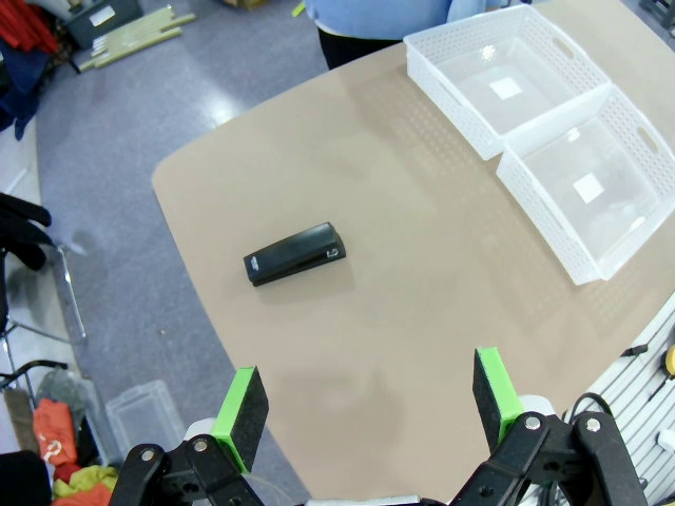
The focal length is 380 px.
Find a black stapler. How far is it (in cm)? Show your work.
Pixel: (317, 247)
Opposite edges: (247, 269), (340, 238)
Size in pixels = √((340 - 247)² + (269 - 238)²) = 98 px
True size ≈ 11.4 cm
Distance = focal length · true size / size in pixels = 380 · 11.4 / 98 = 44.2 cm
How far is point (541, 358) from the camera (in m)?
0.421
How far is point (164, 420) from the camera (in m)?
1.265
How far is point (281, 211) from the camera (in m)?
0.494
